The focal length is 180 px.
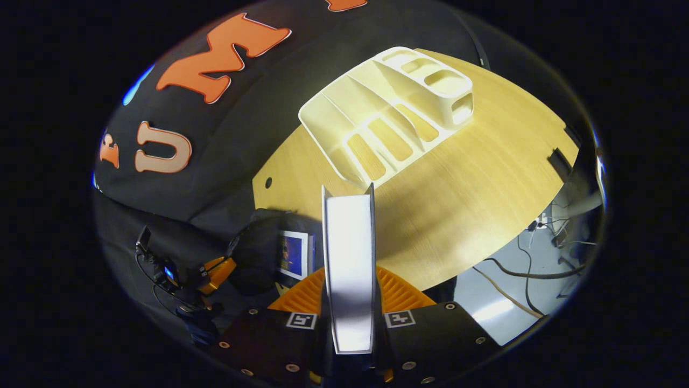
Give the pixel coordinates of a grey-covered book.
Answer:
[349,242]

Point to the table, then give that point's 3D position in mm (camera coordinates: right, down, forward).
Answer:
[457, 188], at (232, -22, 304)

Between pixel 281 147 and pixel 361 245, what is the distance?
0.753m

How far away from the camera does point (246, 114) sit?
46.8 cm

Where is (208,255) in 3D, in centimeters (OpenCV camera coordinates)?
(-67.4, 31.8, 60.4)

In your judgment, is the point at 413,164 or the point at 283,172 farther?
the point at 283,172

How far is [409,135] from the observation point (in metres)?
0.363

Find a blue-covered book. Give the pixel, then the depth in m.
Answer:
[295, 253], 0.465 m

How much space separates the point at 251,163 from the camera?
2.363ft

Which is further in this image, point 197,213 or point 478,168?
point 197,213

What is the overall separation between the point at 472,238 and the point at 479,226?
0.033m

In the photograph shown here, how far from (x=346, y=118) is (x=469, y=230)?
1.403 ft

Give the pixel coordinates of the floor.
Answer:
(512, 280)

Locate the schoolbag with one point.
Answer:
(258, 237)

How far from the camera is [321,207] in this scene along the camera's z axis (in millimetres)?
514

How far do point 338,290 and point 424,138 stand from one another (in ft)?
1.301

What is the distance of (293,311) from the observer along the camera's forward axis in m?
0.073

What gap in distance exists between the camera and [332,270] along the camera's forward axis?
11.2cm

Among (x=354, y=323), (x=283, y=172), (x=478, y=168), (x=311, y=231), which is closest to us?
(x=354, y=323)

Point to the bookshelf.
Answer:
(393, 119)

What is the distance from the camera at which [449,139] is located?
32.4 cm

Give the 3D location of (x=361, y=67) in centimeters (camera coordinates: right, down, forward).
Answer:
(3.9, -34.7, 29.3)

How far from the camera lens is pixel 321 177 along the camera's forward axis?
53.8 cm
